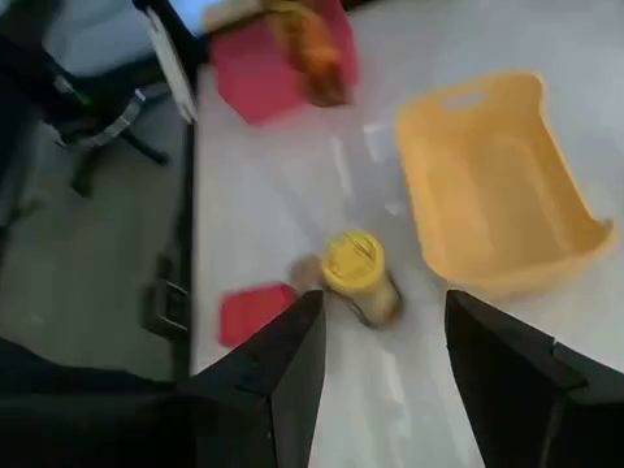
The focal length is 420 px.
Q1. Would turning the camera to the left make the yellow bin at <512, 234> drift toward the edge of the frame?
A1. Yes

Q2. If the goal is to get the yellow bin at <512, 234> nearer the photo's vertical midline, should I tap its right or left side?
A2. Right

